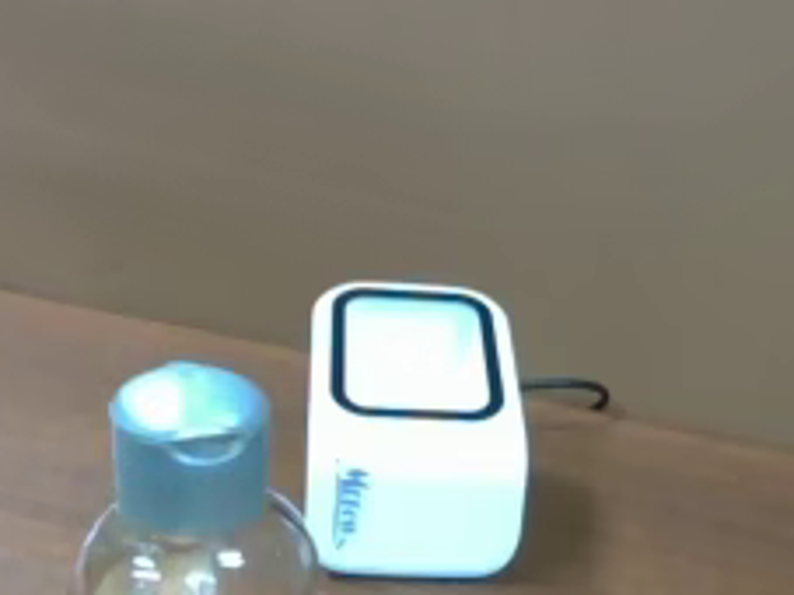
(1) Should the photographer's focus distance for the bottle at [197, 565] be set farther or nearer compared with that for the white barcode scanner?
a. farther
b. nearer
Solution: b
(2) If the white barcode scanner tows the bottle at [197, 565] behind it, which way is the pair heading in the image, left or right?
a. left
b. right
Solution: b
(3) Which side of the bottle at [197, 565] needs a block so the white barcode scanner can't slide sideways into it, right or left, from the camera's view?
a. right
b. left
Solution: a
